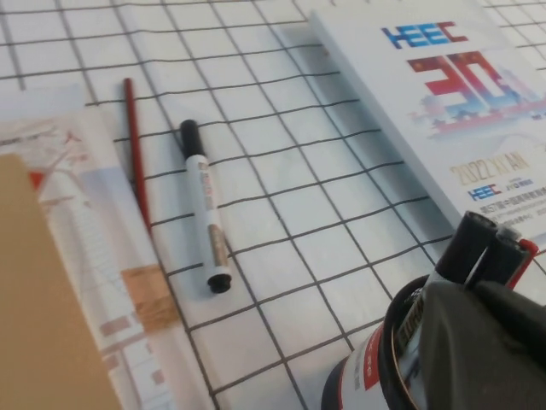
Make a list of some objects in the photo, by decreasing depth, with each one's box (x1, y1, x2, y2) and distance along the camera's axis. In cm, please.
1. white box: [311, 2, 546, 249], 46.7 cm
2. red pencil: [124, 78, 151, 233], 36.8 cm
3. brown cardboard: [0, 155, 121, 410], 25.0 cm
4. pen holder cup: [321, 276, 427, 410], 23.4 cm

